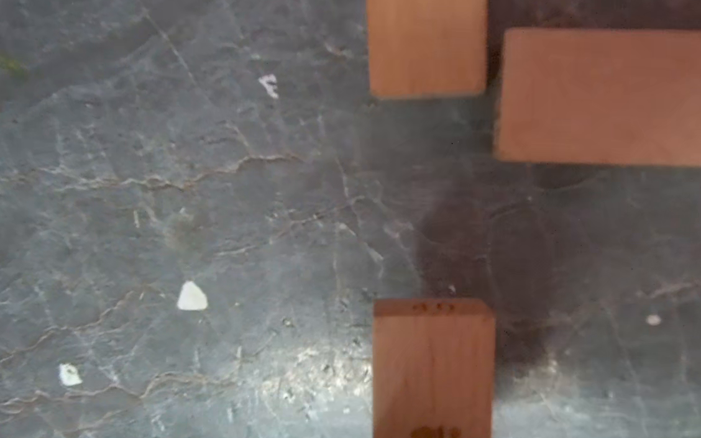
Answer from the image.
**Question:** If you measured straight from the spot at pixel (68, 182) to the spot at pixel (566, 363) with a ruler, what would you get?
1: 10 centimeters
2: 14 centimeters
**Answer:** 2

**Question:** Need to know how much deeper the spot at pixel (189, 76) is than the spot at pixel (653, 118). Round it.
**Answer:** 4 centimeters

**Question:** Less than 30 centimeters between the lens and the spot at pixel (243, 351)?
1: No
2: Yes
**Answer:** 2

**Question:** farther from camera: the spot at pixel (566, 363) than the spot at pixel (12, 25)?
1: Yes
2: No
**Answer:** 2

